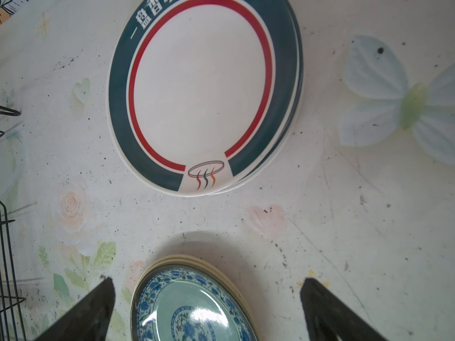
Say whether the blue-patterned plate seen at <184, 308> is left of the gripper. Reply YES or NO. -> YES
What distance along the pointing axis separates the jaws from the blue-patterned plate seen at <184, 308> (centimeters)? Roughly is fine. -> 6
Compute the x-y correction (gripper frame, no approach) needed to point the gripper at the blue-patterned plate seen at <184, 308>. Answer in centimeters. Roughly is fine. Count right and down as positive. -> -2, 12
